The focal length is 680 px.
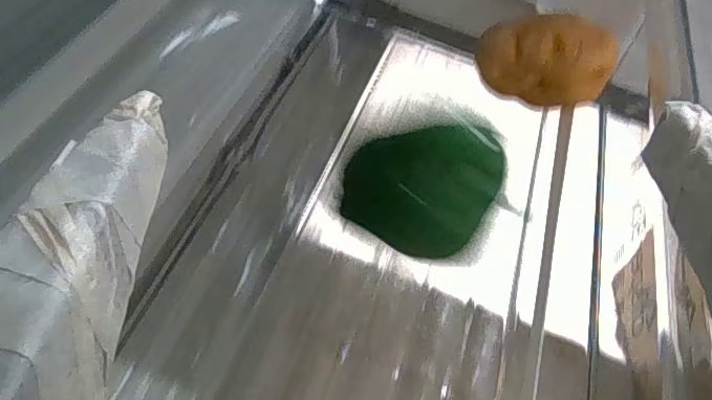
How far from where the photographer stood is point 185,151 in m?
0.364

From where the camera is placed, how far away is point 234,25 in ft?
1.397

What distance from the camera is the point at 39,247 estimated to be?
9.2 cm

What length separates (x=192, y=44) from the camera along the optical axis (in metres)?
0.403
